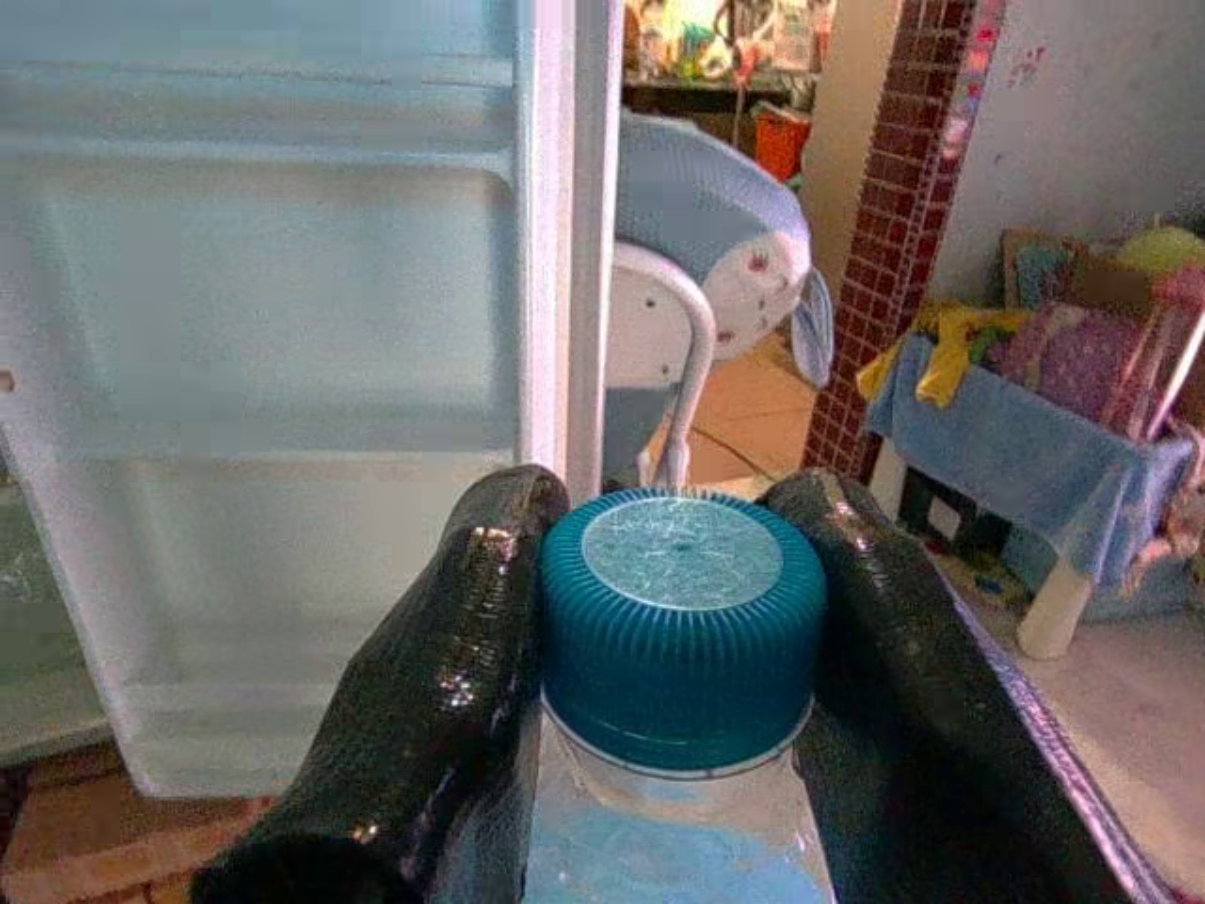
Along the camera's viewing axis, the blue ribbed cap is 7.1 cm out.
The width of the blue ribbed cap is 2.6 cm.
